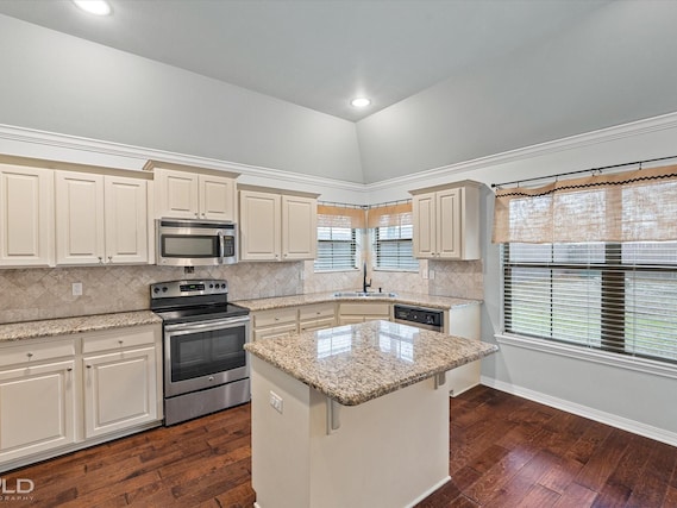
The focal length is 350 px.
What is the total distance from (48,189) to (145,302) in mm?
1314

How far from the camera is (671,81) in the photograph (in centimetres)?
263

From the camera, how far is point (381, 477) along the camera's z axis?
198cm

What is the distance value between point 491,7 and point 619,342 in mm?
2983

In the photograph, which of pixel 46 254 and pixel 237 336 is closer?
pixel 46 254

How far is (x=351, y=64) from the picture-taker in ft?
9.87

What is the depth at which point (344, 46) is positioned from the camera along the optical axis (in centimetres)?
276

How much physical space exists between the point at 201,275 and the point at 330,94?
240cm

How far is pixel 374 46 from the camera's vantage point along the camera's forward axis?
276cm

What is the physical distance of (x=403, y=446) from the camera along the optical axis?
2.09 meters

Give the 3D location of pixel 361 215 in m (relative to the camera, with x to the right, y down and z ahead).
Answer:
(0.35, -0.60, 5.49)

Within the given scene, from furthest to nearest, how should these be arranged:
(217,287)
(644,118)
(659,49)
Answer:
(217,287) → (644,118) → (659,49)

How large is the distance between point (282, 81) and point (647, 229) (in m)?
3.40

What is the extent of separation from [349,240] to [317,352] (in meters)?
3.55

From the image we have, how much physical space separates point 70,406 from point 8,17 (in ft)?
9.20

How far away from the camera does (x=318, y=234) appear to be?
5.05 metres

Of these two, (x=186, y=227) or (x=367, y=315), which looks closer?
(x=186, y=227)

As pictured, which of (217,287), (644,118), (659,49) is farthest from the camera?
(217,287)

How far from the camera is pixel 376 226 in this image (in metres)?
5.36

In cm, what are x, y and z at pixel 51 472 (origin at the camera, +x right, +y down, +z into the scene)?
(-205, 156, 245)

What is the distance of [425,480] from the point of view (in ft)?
7.30

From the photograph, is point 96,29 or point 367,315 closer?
point 96,29

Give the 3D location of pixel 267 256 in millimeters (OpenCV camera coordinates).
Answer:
(-850, 29, 4104)
